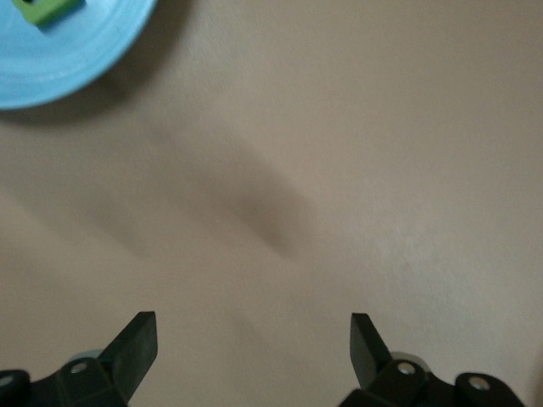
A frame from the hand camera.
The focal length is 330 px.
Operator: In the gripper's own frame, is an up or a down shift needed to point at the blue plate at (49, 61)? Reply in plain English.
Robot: It's up.
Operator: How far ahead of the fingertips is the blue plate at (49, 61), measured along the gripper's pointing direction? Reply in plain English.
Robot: Still 34mm.
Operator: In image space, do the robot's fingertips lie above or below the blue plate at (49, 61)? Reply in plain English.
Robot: In the image, the robot's fingertips are below the blue plate at (49, 61).
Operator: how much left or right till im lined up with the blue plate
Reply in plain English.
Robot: Probably 118mm to the left.
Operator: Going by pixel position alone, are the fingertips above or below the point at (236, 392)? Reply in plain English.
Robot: In the picture, the fingertips are above the point at (236, 392).
